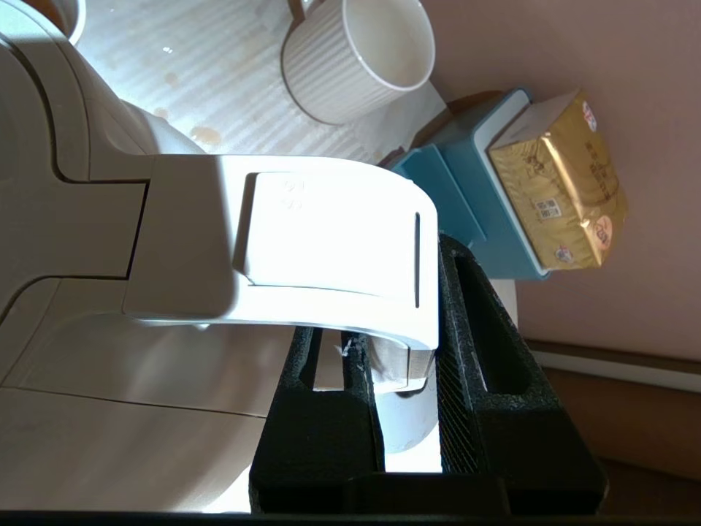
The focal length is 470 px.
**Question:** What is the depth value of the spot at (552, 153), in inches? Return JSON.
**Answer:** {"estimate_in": 15.3}

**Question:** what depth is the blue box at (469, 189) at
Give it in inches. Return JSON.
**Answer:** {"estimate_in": 17.7}

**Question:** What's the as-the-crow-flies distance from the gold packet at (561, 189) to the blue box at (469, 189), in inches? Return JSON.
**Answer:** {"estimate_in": 3.3}

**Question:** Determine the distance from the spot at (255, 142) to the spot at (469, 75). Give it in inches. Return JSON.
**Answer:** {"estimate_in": 10.2}

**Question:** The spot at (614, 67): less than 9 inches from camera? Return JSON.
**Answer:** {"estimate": false}

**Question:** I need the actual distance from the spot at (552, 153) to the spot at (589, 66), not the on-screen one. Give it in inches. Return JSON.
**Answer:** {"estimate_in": 4.7}

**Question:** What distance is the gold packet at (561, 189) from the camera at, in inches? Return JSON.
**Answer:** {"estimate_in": 15.8}

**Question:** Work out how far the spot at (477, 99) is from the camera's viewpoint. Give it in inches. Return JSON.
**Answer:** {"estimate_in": 20.5}

